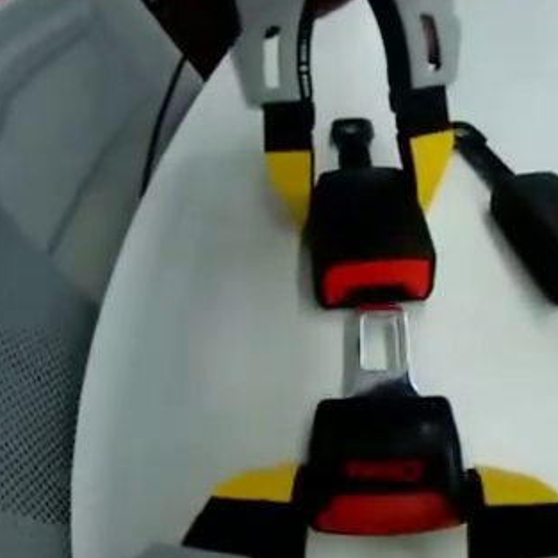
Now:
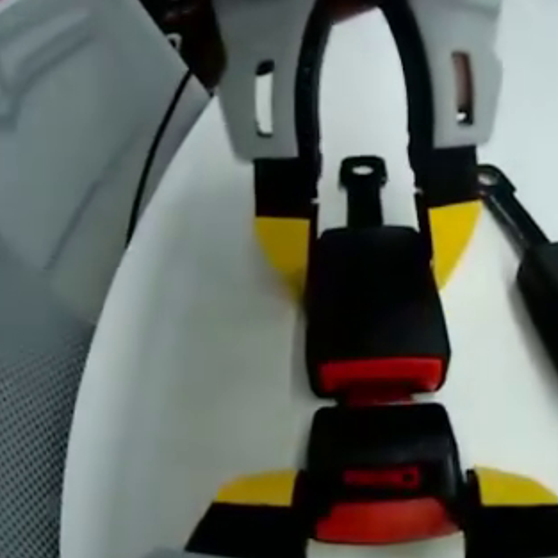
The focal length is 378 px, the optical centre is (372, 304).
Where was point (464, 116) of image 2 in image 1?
[434, 66]
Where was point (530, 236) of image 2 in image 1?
[499, 171]
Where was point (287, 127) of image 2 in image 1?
[291, 77]
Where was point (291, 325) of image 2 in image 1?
[294, 250]
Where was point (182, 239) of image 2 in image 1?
[191, 192]
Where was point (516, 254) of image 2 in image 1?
[487, 187]
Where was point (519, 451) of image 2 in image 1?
[503, 344]
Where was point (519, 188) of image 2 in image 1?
[490, 138]
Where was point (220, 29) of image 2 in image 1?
[236, 3]
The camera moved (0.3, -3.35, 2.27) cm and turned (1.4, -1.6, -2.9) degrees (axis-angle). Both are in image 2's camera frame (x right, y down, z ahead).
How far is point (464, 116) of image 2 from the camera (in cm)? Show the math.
Same point in image 1: (434, 66)
Lens distortion: too large to triangulate
Depth ≈ 11.8 cm
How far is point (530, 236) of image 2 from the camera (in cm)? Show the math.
Same point in image 1: (499, 171)
Lens distortion: too large to triangulate
Depth ≈ 18.5 cm
